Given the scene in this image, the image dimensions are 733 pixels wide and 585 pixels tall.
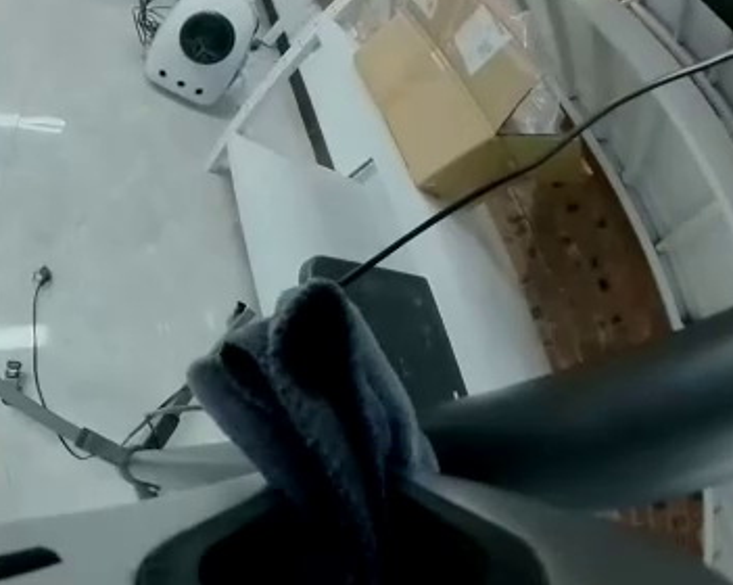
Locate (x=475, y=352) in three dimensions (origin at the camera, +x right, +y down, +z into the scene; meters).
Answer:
(0.158, 0.085, 0.442)

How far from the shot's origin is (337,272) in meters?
0.232

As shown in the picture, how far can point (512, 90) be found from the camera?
0.352 m

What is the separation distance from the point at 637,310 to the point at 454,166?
77.4 cm

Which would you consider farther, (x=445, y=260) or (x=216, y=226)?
(x=216, y=226)

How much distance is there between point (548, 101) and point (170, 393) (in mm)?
852

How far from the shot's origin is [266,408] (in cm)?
7.2

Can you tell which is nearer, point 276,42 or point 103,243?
point 103,243

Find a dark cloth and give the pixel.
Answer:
(310, 393)

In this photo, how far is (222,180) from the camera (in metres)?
0.918

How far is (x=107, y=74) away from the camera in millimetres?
698

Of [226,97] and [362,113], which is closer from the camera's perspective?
[362,113]

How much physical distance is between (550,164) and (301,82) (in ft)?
4.846

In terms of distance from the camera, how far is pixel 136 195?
2.226 feet

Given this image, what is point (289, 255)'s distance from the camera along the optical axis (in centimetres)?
80.4

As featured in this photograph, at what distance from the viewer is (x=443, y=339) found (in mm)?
349

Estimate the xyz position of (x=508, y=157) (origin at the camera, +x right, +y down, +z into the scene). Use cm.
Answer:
(21.7, -20.7, 44.9)

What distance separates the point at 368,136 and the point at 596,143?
2.311 feet
